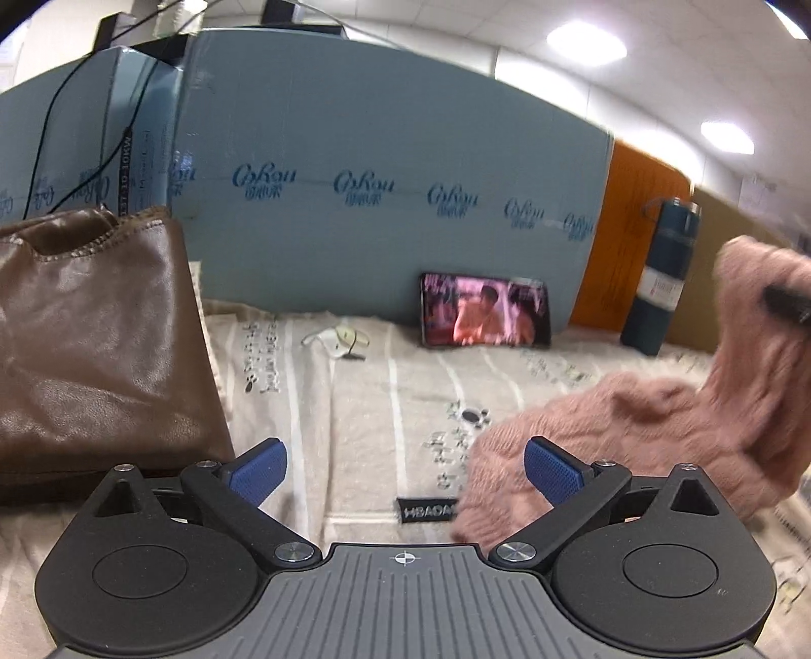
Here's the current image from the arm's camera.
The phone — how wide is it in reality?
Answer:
0.070 m.
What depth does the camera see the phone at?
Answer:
0.370 m.
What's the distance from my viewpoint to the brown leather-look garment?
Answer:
0.138 m.
